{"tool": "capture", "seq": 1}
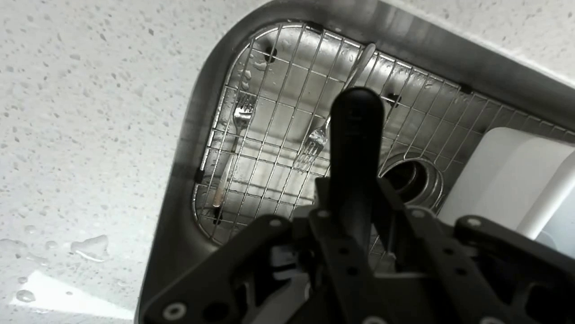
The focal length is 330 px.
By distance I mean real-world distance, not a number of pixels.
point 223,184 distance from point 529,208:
15.1 inches
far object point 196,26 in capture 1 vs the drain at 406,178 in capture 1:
The drain at 406,178 in capture 1
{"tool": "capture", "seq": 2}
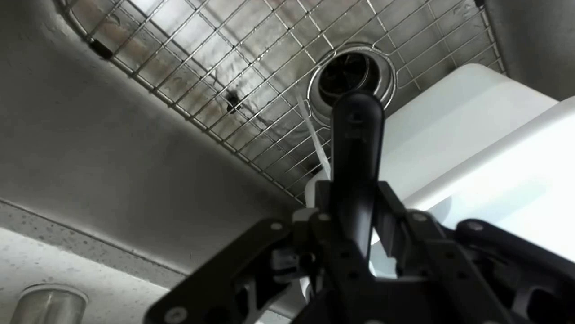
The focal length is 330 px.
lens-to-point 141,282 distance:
10.2 inches
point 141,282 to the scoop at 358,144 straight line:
8.3 inches
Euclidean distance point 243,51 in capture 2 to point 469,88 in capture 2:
10.5 inches
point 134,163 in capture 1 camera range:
8.7 inches
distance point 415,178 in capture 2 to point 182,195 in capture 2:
9.7 inches
